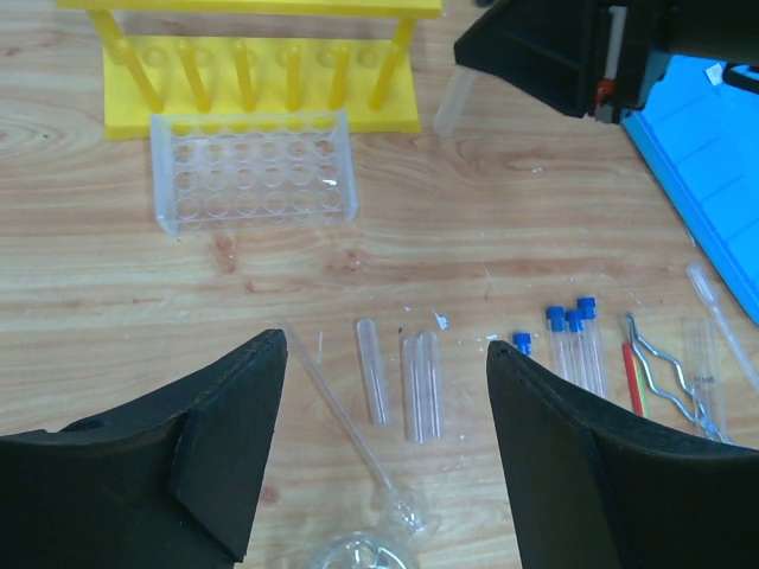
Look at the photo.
fingertip approach distance the test tube at (586, 305)	6.0 inches
the test tube at (586, 305) L/R of the gripper	Right
